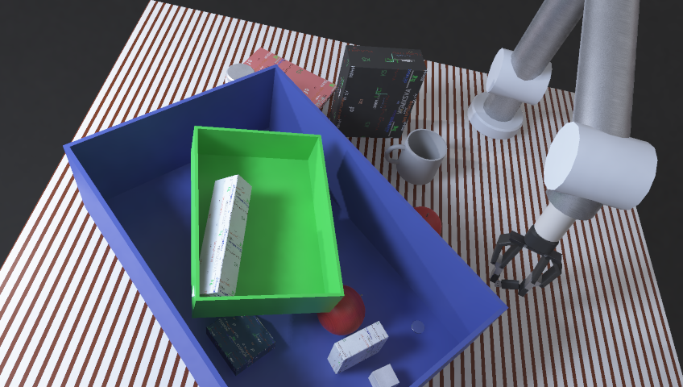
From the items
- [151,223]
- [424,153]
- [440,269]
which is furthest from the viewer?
[424,153]

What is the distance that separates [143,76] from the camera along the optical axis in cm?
117.1

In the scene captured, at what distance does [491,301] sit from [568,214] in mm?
172

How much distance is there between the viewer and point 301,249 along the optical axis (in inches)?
34.80

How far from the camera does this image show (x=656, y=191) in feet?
8.259

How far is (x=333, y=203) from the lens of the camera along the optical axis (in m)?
1.060

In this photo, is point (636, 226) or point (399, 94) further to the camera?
point (636, 226)

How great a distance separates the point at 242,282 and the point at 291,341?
14.1 cm

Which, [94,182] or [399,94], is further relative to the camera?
[399,94]

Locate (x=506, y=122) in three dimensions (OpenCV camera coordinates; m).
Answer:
(0.382, -0.165, 1.243)

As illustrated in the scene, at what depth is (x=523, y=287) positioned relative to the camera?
89.6cm

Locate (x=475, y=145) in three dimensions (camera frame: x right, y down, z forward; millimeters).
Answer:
(308, -110, 1231)

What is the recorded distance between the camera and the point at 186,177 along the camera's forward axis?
1033mm

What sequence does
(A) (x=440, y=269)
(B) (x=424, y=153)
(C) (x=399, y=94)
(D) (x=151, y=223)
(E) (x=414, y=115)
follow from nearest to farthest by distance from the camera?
(A) (x=440, y=269) → (D) (x=151, y=223) → (C) (x=399, y=94) → (B) (x=424, y=153) → (E) (x=414, y=115)

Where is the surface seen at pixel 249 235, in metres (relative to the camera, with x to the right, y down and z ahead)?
(-0.149, 0.068, 0.868)

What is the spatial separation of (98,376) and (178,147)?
16.28 inches

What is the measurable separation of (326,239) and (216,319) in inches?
8.94

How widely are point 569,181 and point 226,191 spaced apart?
1.610ft

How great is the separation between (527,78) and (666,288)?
155.3 cm

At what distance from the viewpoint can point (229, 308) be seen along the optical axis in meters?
0.763

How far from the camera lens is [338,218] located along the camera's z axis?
1041 mm

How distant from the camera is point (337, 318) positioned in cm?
84.6
